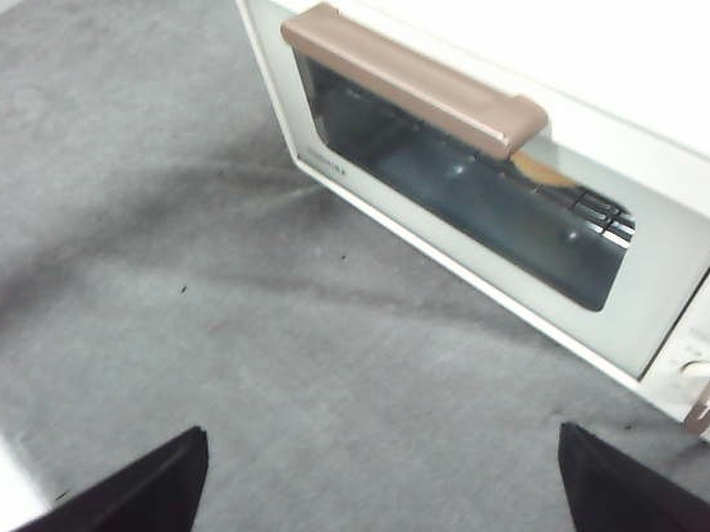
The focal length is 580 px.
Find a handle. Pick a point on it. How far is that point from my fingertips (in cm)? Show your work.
Where the fingertips would meet: pixel (385, 443), depth: about 12.3 cm
Handle: pixel (491, 120), depth: about 23.1 cm
Ahead = object depth - fingertip depth = 23.1 - 12.3 = 10.8 cm
Right of the fingertips: about 4.3 cm
Down from the fingertips: about -10.3 cm
Distance = sqrt(ahead^2 + right^2 + down^2) = sqrt(10.8^2 + 4.3^2 + (-10.3)^2) = 15.5 cm
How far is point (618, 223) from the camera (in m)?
0.255
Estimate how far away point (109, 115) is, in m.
0.568
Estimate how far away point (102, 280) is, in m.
0.460
